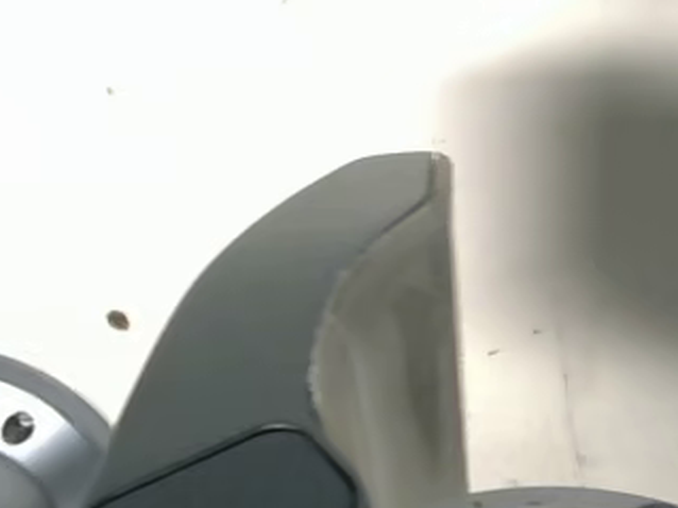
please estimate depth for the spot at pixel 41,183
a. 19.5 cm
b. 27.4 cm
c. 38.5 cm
b
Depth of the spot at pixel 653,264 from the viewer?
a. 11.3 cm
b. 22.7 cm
b
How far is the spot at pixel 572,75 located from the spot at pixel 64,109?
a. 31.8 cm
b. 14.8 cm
b
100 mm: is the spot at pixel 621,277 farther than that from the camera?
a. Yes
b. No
a
